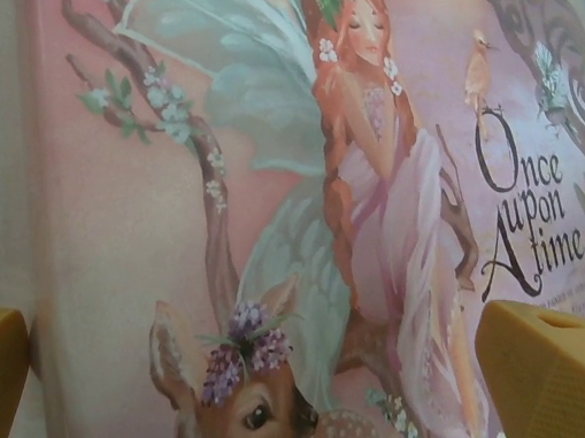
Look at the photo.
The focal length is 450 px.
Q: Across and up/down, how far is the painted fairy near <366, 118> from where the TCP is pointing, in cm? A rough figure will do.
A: The offset is 3 cm to the right and 3 cm up.
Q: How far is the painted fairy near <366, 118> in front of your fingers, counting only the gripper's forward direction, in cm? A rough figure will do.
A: 5 cm in the pointing direction.
